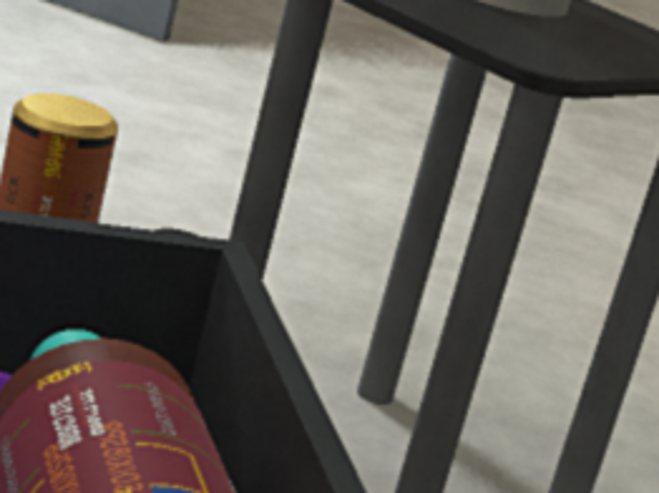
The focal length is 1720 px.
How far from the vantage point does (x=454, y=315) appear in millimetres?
729

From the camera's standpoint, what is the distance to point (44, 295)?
2.074 feet

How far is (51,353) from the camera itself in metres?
0.532

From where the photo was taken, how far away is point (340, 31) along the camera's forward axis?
1708 mm

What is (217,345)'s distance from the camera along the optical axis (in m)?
0.632

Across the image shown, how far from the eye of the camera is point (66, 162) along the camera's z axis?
0.844 metres

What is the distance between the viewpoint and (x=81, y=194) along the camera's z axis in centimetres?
85.5
